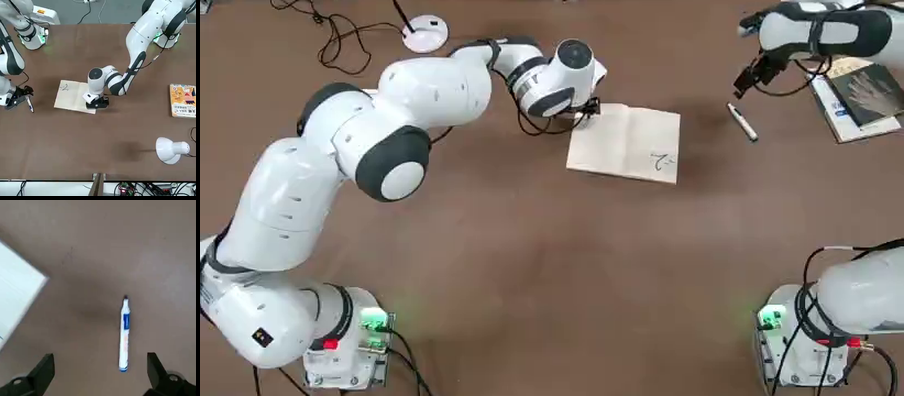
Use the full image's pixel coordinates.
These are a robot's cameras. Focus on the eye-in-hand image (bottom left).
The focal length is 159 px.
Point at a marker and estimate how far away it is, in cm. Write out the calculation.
Pixel: (123, 334)
Endpoints: (123, 371), (125, 295)
Size in pixels = sqrt((125 - 123)^2 + (371 - 295)^2) = 76 px
Actual size: about 13.4 cm
Depth = focal length * actual size / size in pixels = 159 * 13.4 / 76 = 28.0 cm
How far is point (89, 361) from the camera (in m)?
0.295
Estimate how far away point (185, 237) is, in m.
0.250
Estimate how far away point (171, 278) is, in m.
0.261
